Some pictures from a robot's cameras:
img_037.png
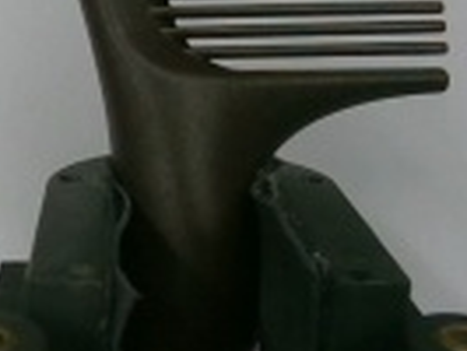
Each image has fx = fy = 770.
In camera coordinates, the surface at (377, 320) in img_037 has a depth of 74mm.
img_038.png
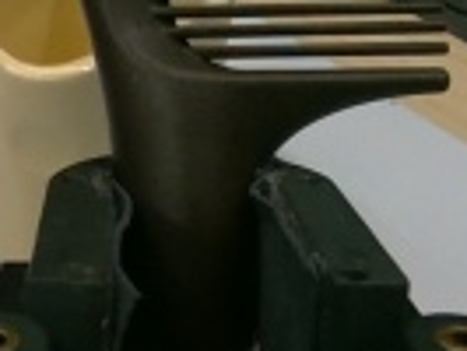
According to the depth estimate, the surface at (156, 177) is 95mm from the camera.
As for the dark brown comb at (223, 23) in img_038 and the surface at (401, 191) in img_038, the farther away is the surface at (401, 191) in img_038.
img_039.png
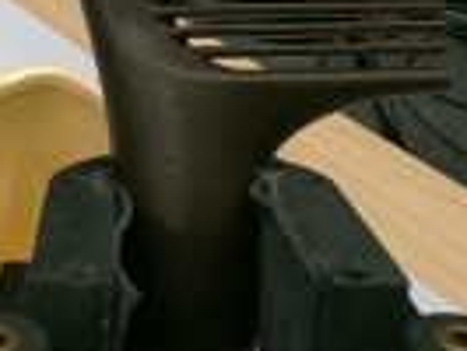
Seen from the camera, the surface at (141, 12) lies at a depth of 96mm.
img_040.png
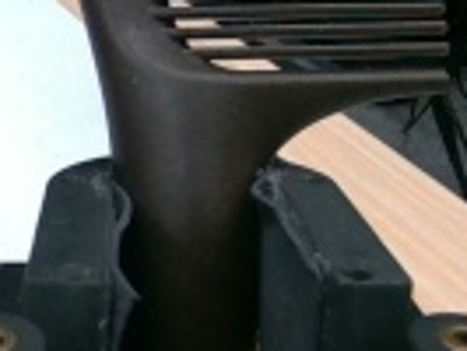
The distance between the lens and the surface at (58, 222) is 87mm.
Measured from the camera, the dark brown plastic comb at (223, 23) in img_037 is 85mm away.
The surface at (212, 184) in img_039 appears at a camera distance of 95mm.
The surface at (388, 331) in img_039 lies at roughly 76mm from the camera.
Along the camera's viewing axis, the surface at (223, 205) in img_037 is 89mm out.
